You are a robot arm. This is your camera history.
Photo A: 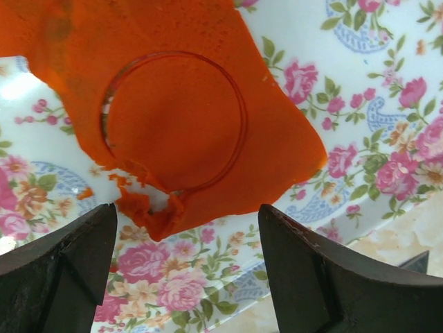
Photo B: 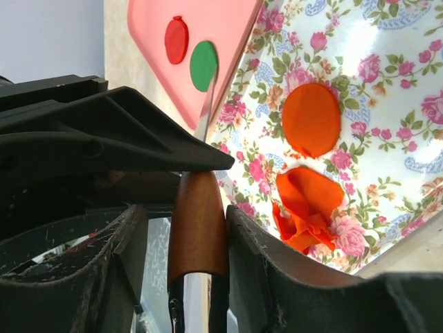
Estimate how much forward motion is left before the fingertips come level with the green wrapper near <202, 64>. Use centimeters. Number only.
27.1

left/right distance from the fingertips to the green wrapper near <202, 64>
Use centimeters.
right: 1.7

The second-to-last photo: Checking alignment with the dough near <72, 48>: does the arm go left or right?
left

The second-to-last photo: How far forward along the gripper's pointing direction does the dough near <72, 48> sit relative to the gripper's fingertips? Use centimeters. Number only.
3.7

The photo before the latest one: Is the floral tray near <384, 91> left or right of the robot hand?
right

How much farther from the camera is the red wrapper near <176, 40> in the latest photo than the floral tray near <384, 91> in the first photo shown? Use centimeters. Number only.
27.5

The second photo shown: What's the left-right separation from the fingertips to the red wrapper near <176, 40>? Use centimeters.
left: 2.0

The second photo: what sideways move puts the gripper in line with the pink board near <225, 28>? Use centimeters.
right: 4.1

